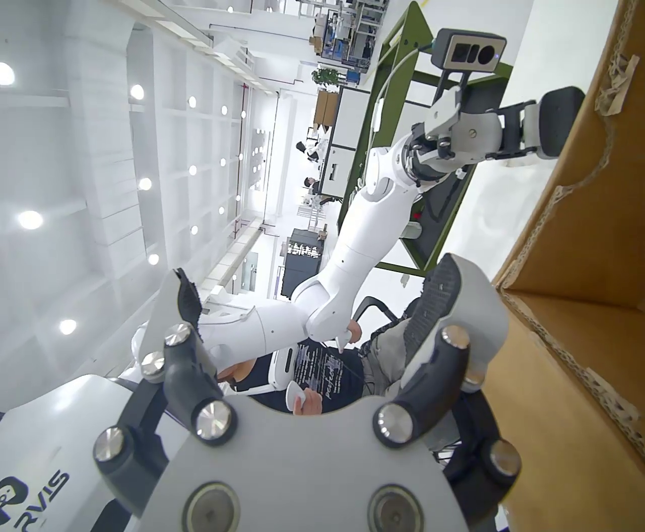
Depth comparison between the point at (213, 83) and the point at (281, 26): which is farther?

the point at (213, 83)

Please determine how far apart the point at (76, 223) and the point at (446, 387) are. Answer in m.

5.36 meters

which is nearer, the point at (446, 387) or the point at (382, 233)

the point at (446, 387)

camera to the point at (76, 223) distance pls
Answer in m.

3.74 meters

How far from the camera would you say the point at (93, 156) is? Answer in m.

3.72 meters

